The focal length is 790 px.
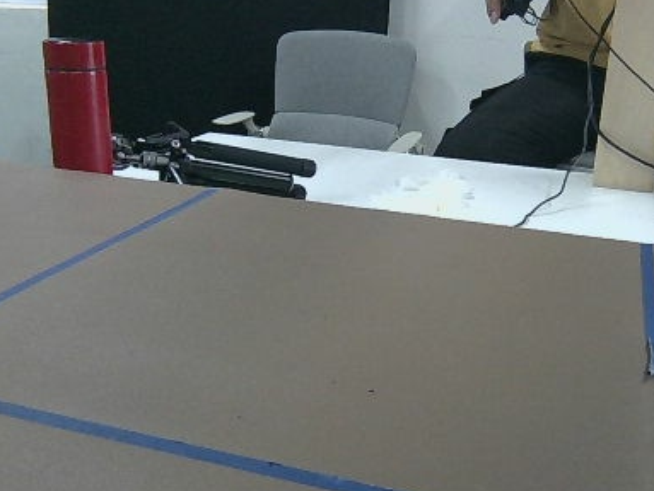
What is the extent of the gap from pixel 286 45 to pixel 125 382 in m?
2.072

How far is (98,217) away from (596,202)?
2.458 ft

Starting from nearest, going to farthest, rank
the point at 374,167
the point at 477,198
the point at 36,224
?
the point at 36,224
the point at 477,198
the point at 374,167

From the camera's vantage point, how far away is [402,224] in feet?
2.271

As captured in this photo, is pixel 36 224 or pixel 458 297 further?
pixel 36 224

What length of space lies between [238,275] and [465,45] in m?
2.086

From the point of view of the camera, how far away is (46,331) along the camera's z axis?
47.8cm

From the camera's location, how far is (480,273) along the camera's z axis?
1.915 ft

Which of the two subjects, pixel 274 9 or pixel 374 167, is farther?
pixel 274 9

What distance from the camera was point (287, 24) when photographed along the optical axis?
8.303ft

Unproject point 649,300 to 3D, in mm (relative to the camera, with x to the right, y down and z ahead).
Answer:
(224, 38, 540)

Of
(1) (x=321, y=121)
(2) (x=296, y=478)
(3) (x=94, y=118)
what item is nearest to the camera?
(2) (x=296, y=478)

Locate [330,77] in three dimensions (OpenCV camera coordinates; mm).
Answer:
(11, -500, 2369)

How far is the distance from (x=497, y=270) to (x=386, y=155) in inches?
32.57

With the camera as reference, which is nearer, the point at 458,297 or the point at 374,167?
the point at 458,297

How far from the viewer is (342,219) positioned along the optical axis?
0.704 meters

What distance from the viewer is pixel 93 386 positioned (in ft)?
1.373

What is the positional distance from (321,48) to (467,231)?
69.69 inches

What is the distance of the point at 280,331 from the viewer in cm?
48.4

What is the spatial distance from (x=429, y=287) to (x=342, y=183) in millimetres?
671

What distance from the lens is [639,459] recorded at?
14.23 inches

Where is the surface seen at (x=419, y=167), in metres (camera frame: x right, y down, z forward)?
(0.154, -0.130, 1.322)

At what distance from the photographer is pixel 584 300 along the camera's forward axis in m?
0.538
